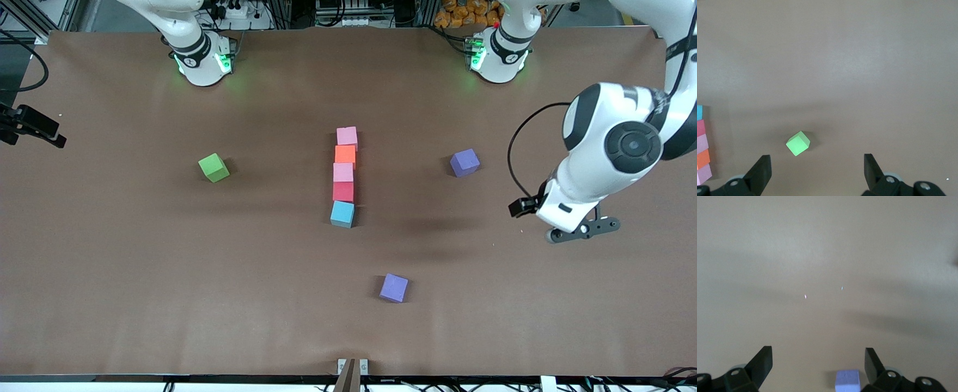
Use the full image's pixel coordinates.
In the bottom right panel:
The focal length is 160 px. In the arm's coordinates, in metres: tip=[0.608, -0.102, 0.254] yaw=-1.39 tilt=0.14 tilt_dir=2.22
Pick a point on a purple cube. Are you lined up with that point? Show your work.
Purple cube: at (847, 380)
Going straight down, the gripper lands at: (837, 304)
Gap right in the picture ≈ 0.027 m
Gap up in the picture ≈ -0.191 m
Picture right, in the arm's axes = (cos(yaw), sin(yaw)) = (cos(-1.39), sin(-1.39)) = (0.180, -0.984)
Picture up, in the arm's axes = (-sin(yaw), cos(yaw)) = (0.984, 0.180)
Move = gap right × picture right + gap up × picture up = 0.027 × (0.180, -0.984) + (-0.191) × (0.984, 0.180) = (-0.183, -0.061) m
Target = tip + move = (0.608, -0.102) + (-0.183, -0.061) = (0.425, -0.163) m
Distance to move = √((-0.183)² + (-0.061)²) = 0.193 m
Lined up (within 0.02 m)? 0.193 ≥ 0.02, so no
